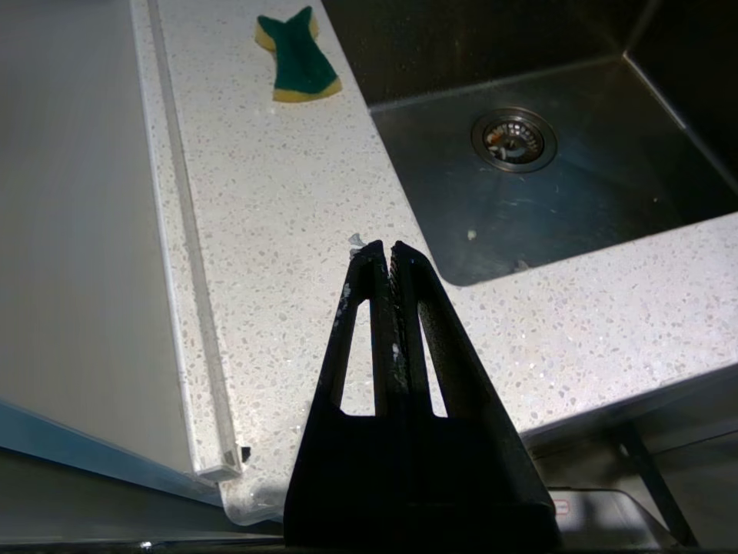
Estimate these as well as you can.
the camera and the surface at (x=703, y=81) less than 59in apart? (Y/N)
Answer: Y.
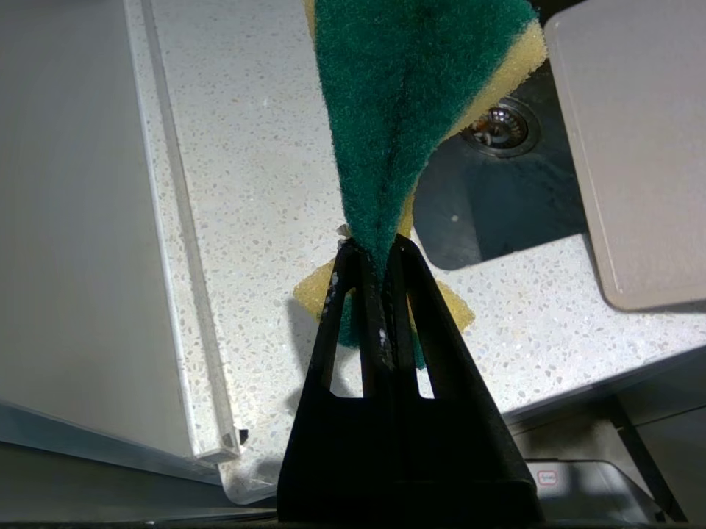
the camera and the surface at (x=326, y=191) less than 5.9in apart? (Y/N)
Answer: N.
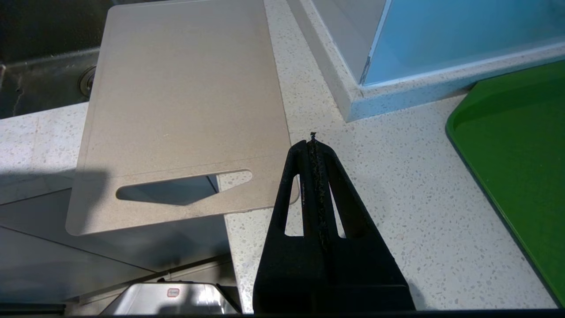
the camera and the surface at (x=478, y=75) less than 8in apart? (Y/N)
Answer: N.
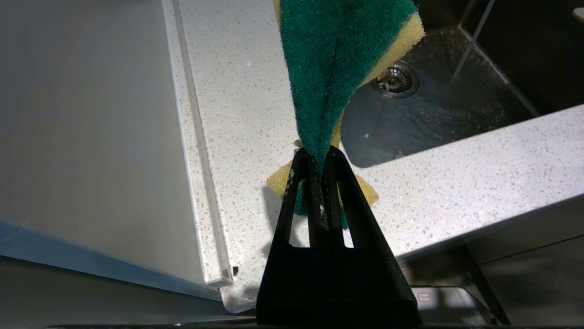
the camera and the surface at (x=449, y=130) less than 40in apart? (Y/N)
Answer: Y.
